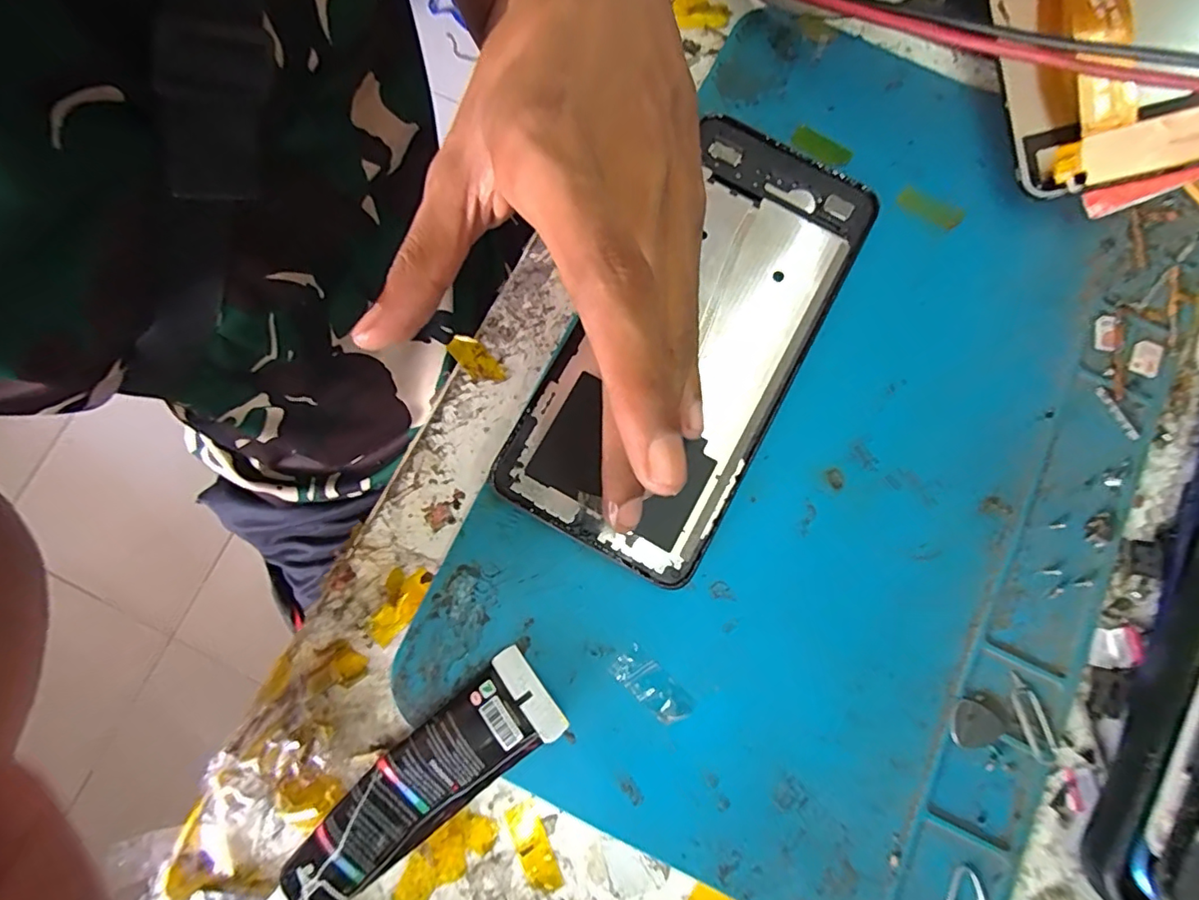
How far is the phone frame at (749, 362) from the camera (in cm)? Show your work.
Opposite edges: (785, 146), (578, 540)
Actual size ≈ 15.4 cm
Size in the image = √((785 - 578)² + (540 - 146)²) = 445 px
Focal length ≈ 550 px
Depth = focal length · actual size / size in the image = 550 · 15.4 / 445 = 19.0 cm
